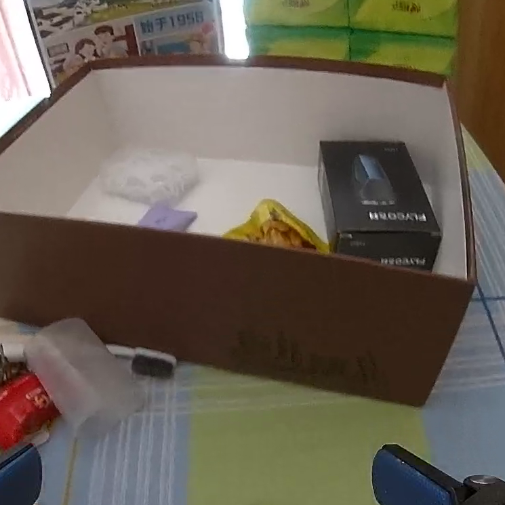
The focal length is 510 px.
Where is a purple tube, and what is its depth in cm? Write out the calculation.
Pixel: (169, 215)
Edges: (144, 213), (193, 221)
Span in pixels = sqrt((193 - 144)^2 + (221 - 213)^2) = 50 px
Physical span: about 4.6 cm
Distance from the camera = focal length * physical span / span in pixels = 510 * 4.6 / 50 = 46.9 cm
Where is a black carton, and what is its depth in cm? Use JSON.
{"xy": [379, 204], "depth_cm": 36.1}
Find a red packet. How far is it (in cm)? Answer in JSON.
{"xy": [9, 405], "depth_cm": 31.4}
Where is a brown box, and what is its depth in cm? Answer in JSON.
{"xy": [209, 299], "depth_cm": 28.8}
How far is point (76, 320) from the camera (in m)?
0.34
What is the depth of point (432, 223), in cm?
34.3
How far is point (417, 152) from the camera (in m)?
0.41
